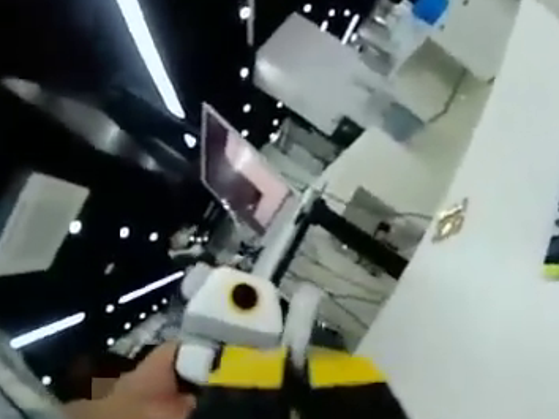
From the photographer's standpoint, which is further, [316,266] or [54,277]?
[54,277]

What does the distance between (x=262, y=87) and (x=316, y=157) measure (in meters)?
1.487

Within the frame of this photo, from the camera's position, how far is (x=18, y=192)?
1.844 metres

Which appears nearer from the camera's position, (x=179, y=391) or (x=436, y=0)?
(x=179, y=391)

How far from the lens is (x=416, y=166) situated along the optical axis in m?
1.968

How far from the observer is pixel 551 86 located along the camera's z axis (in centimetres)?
32.0

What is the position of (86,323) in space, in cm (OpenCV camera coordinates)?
(-319.3, 186.5, 453.4)

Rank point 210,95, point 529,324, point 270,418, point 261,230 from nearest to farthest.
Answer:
point 270,418 < point 529,324 < point 261,230 < point 210,95

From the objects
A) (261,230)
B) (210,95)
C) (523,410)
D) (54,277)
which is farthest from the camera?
(210,95)

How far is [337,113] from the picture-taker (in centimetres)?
436.2

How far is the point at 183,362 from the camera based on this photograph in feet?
0.577

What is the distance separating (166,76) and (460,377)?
10.385 feet

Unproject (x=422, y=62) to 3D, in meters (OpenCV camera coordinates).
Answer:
(1.529, -1.592, 3.085)

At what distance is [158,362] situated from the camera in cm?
24.2

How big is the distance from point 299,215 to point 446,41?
2601 millimetres

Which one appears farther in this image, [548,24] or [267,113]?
[267,113]

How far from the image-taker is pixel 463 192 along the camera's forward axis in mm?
440

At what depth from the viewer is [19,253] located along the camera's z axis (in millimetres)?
2085

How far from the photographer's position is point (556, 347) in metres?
0.156

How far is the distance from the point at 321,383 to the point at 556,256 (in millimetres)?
242

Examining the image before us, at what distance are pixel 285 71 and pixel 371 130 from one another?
108.51 inches

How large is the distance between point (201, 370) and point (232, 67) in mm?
4858

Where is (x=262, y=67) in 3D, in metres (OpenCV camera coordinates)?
(-0.254, -2.020, 4.406)
